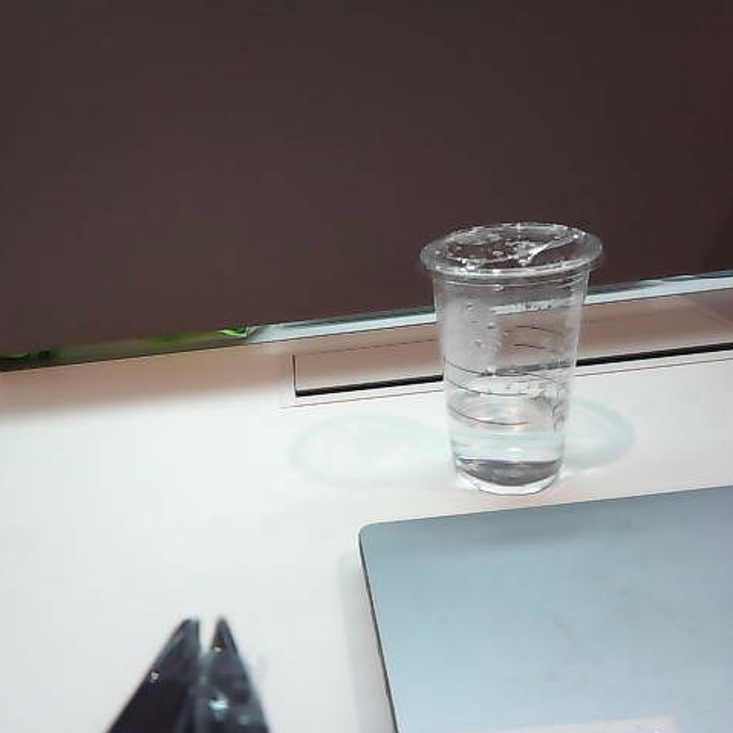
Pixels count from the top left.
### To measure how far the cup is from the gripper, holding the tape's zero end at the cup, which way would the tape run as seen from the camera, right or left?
Left.

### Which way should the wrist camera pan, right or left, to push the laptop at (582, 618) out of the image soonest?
Left.

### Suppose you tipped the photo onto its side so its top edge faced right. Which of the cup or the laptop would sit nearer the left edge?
The laptop.

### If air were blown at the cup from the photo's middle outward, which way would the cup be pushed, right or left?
Right.

